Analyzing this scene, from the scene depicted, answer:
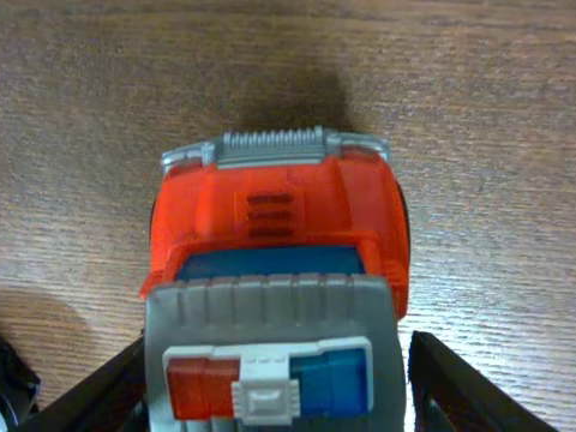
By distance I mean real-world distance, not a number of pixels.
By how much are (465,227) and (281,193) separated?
2.74 inches

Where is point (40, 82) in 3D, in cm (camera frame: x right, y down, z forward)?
(-7.4, -4.0, 11.2)

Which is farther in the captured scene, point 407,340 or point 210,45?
point 407,340

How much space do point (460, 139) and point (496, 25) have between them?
32 millimetres

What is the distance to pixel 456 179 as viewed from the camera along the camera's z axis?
119mm

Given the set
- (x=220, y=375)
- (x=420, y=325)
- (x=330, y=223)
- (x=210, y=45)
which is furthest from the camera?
(x=420, y=325)

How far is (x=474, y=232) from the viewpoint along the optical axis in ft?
0.402

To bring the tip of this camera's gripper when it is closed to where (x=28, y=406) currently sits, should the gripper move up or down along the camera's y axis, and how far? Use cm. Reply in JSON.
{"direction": "down", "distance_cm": 3.2}

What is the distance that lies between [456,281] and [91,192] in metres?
0.120

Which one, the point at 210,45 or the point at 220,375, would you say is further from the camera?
the point at 210,45

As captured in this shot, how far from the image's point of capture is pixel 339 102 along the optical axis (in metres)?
0.113

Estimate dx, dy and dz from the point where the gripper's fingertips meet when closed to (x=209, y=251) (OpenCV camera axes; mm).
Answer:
(-12, -27, -15)

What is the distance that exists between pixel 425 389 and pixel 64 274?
0.114m

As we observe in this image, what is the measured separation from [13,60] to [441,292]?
5.87 inches

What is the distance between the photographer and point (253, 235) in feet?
0.265

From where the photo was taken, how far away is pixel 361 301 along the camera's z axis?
0.062 m

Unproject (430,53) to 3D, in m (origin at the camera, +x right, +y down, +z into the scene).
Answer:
(0.040, -0.046, 0.110)

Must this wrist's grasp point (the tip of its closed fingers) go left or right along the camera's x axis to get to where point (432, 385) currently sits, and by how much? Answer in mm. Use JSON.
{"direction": "right", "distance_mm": 34}

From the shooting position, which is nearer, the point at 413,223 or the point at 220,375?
the point at 220,375

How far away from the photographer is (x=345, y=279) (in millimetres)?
64

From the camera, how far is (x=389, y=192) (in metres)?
0.088

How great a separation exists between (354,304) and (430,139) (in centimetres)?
7.2

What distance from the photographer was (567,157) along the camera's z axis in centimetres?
11.7

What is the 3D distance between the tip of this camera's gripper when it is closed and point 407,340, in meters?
0.058

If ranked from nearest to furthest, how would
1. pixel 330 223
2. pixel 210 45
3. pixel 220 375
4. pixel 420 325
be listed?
pixel 220 375 < pixel 330 223 < pixel 210 45 < pixel 420 325

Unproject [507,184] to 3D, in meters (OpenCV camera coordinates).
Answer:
(0.066, -0.010, 0.119)

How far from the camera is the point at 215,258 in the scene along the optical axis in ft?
0.254
